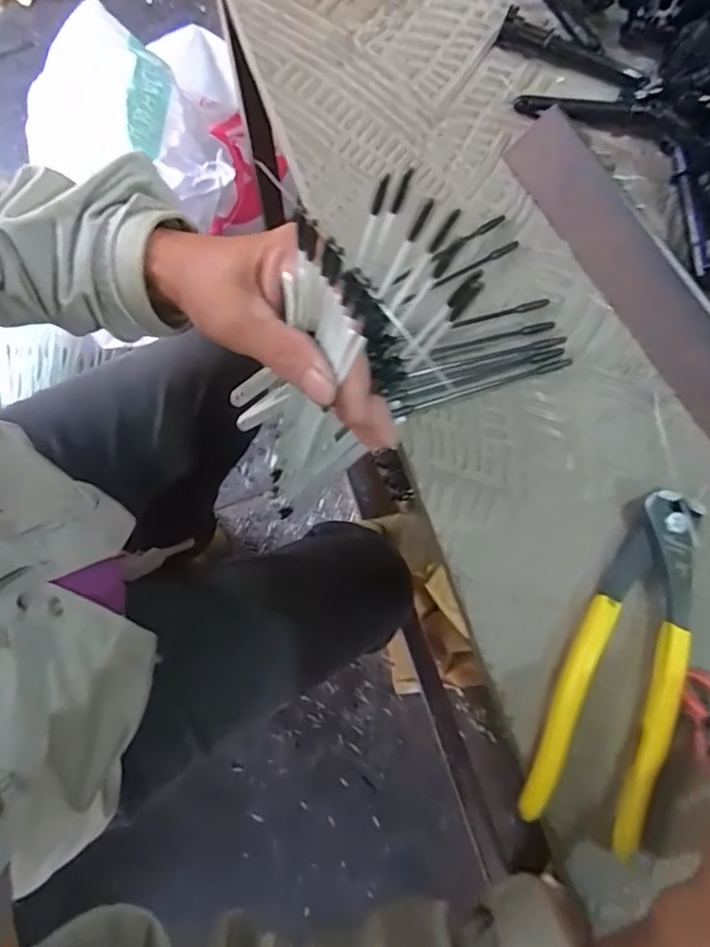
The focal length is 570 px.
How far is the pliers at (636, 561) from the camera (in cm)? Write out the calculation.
Edge pixels: (643, 497), (541, 817)
True span across the view ≈ 16.0 cm
Apparent span = √((643 - 541)² + (817 - 497)²) = 336 px
Depth = focal length · true span / apparent span = 570 · 16.0 / 336 = 27.1 cm
